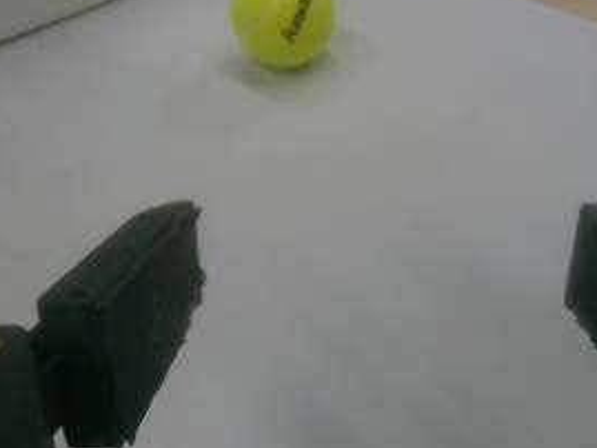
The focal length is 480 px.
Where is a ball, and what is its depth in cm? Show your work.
Location: (285, 12)
Opposite edges: (231, 12), (334, 12)
Apparent size = 334 − 231 = 103 px
Physical size ≈ 6.2 cm
Depth = focal length × physical size ÷ apparent size = 480 × 6.2 ÷ 103 = 28.9 cm
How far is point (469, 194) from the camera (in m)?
0.249
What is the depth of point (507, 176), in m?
0.258
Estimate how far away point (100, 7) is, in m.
0.376
